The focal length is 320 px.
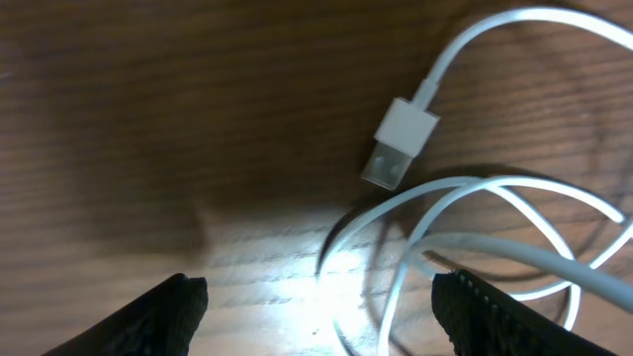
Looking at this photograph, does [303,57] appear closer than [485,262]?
Yes

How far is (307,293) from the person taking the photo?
0.11 metres

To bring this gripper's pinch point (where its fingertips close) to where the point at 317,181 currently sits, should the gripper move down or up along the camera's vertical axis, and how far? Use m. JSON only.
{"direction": "up", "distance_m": 0.033}

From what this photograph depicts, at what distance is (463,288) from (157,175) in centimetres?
9.2

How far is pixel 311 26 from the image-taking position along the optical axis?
0.09 m

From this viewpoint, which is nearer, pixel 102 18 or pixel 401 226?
pixel 102 18

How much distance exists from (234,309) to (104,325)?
0.182 feet

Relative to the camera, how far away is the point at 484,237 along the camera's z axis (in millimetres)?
111

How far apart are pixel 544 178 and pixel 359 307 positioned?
77mm

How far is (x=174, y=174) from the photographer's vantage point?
97 mm

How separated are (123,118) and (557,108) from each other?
13.1 cm

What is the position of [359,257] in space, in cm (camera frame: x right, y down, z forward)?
(1.4, 2.7, 11.0)

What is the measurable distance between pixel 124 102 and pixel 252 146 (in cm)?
3.8

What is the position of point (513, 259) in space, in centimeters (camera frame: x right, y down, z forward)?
(6.9, 2.9, 11.3)

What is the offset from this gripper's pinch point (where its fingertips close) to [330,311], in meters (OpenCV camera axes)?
(0.005, 0.015, 0.020)

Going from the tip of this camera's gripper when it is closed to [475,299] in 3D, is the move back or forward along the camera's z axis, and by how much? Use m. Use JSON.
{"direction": "back", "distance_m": 0.019}

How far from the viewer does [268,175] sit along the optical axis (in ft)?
0.33

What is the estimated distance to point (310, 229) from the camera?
10.6 cm

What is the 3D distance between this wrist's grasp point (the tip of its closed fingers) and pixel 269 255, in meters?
0.02

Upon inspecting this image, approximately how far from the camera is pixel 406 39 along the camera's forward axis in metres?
0.09

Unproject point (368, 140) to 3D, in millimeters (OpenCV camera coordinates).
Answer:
(15, -11, 98)

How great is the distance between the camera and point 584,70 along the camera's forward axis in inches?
3.81

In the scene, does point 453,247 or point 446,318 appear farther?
point 453,247

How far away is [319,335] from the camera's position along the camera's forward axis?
11.8 centimetres

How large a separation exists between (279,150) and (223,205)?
0.082 ft
